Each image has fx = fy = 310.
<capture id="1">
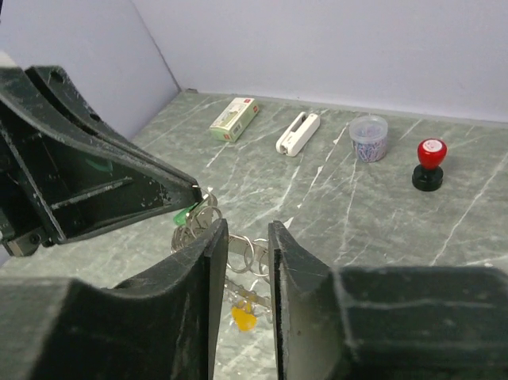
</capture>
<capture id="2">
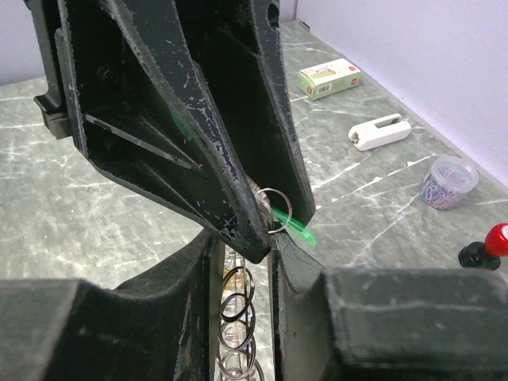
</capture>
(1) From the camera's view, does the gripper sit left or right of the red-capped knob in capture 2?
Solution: Left.
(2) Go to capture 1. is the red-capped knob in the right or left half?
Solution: Right.
